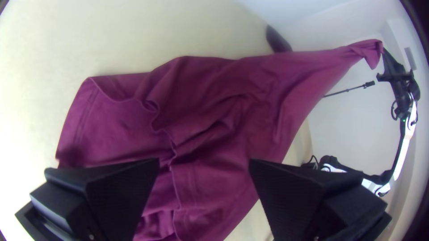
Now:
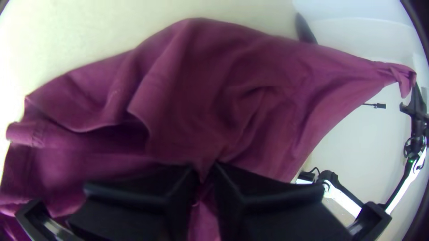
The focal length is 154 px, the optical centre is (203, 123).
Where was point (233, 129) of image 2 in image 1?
[219, 125]
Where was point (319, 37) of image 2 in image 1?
[297, 40]
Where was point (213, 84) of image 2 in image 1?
[201, 100]
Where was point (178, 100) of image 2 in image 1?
[182, 111]
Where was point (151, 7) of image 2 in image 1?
[156, 60]
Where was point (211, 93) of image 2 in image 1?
[200, 105]
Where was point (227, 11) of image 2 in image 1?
[203, 50]
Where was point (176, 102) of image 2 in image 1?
[181, 113]
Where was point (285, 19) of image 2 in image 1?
[254, 37]
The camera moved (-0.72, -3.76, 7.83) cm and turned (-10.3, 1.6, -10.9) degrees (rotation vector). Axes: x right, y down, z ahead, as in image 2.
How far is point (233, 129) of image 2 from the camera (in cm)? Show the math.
Match in image 1: (219, 125)
Lens distortion: small
Without the rotation = (219, 125) rotated by (10.3, -1.6, 10.9) degrees = (217, 100)
Disparity in y = 100 - 129 = -29 px
Pixels from centre = 100 - 123 = -23 px
Depth = (focal length · move down - pixels from centre · move ahead) / disparity = (154 · (-3.76) - (-23) · 7.83) / (-29) = (-579.04 - (-180.09)) / (-29) = -398.95 / (-29) = 13.8 cm
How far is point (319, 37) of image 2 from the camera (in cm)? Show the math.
Match in image 1: (297, 40)
Lens distortion: too large to triangulate
Estimated depth ≈ 83.0 cm
